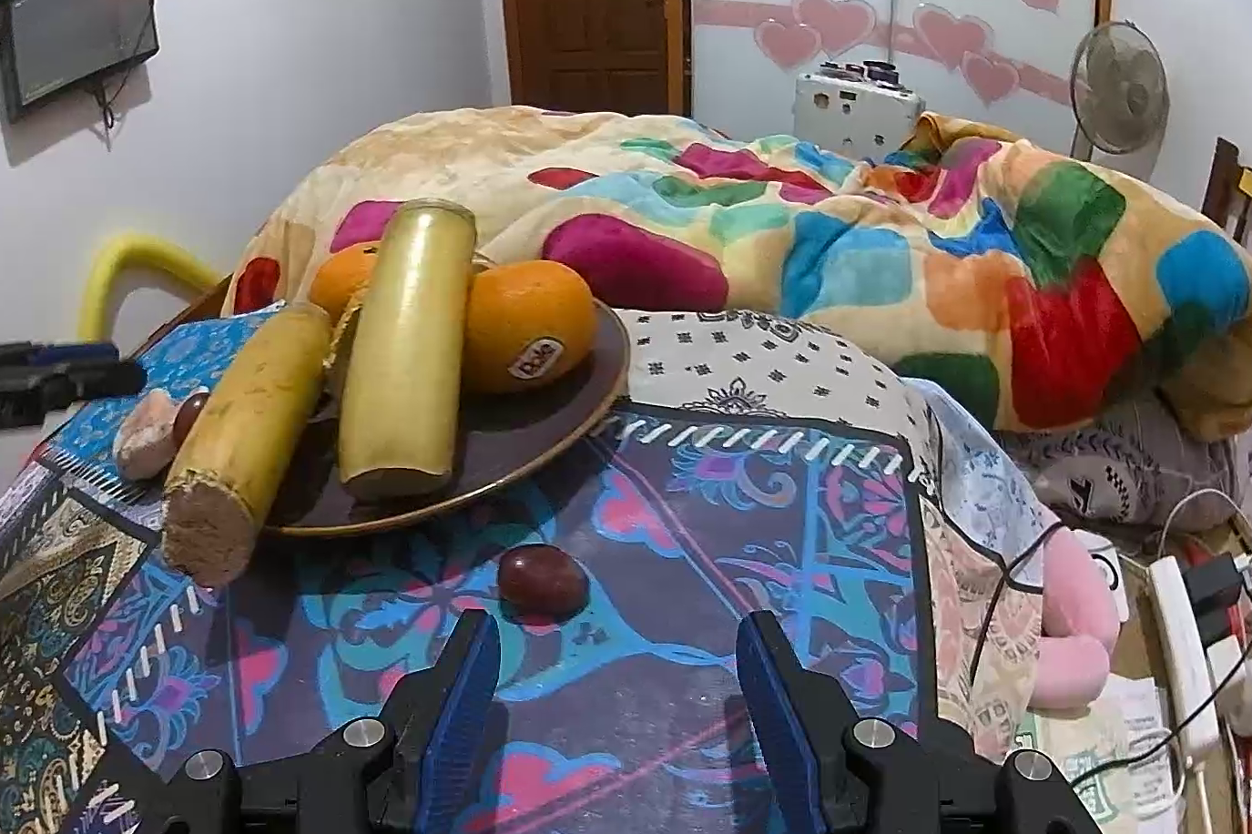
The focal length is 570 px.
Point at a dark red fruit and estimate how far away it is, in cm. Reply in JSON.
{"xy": [541, 583], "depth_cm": 15.0}
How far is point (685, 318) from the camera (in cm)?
25.2
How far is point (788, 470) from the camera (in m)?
0.19
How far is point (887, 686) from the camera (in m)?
0.13
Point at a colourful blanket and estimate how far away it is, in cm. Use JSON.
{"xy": [811, 250], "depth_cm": 44.6}
